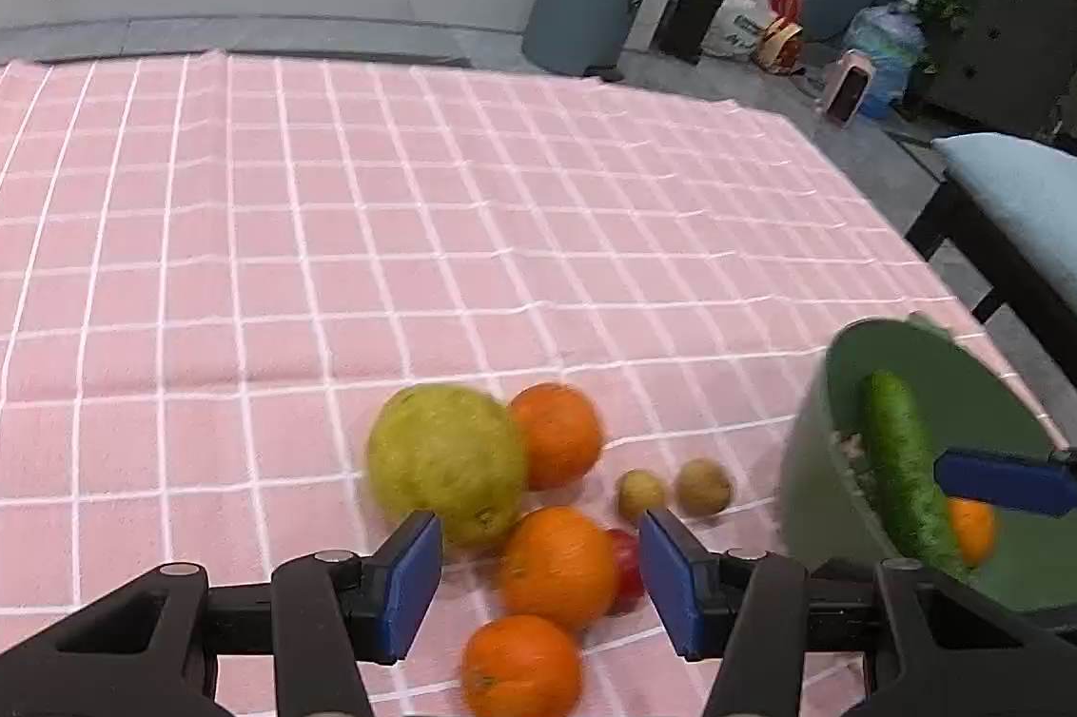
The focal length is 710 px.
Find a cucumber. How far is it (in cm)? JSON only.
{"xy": [904, 461], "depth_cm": 32.7}
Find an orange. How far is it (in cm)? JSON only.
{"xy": [972, 531], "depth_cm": 32.1}
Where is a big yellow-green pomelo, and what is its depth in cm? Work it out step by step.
Position in the image: (447, 459)
Edge pixels: (371, 427), (522, 498)
Size in pixels = √((522 - 371)² + (498 - 427)²) = 167 px
True size ≈ 5.9 cm
Distance = focal length × true size / size in pixels = 710 × 5.9 / 167 = 25.1 cm
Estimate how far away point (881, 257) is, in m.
0.576
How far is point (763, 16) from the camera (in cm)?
206.0
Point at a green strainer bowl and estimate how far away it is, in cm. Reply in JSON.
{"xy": [994, 388], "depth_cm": 34.8}
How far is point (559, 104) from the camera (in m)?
0.583
